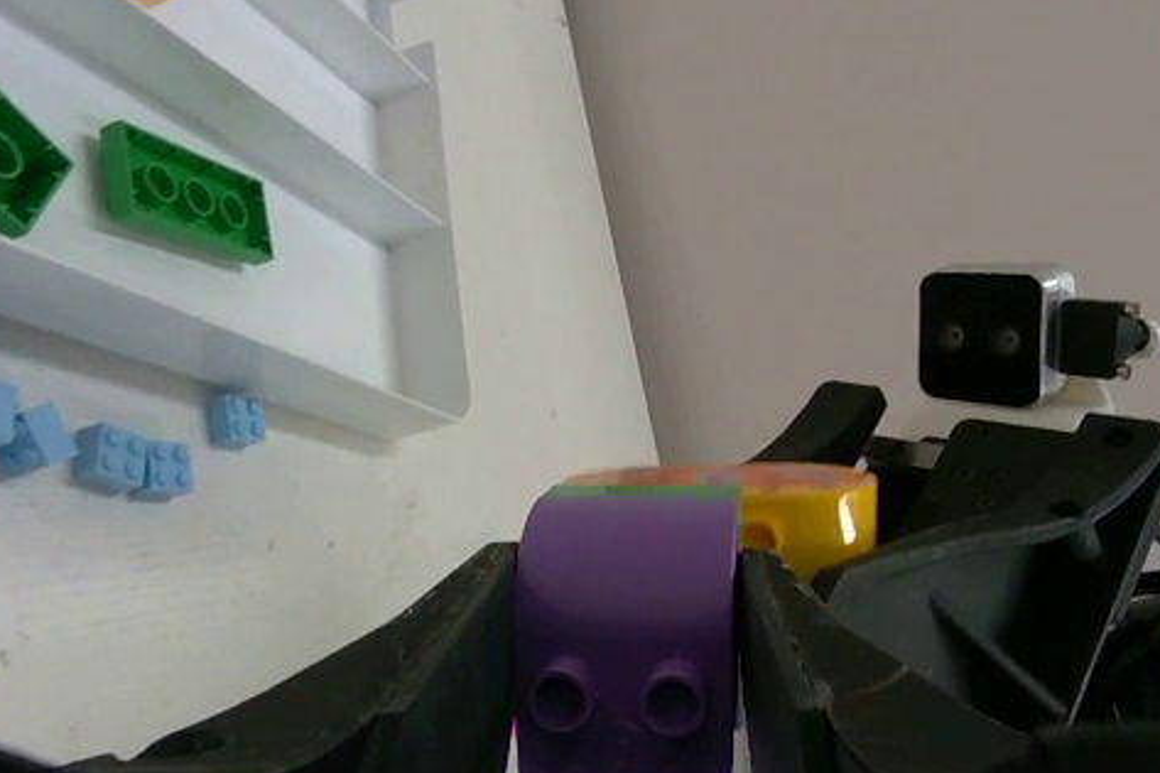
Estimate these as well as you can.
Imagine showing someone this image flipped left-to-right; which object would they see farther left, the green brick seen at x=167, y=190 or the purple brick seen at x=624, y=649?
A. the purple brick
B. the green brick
A
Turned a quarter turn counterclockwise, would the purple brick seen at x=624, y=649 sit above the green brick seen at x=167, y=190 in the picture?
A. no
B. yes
B
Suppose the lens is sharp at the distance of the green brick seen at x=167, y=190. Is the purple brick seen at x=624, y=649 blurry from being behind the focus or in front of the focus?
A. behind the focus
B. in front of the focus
B
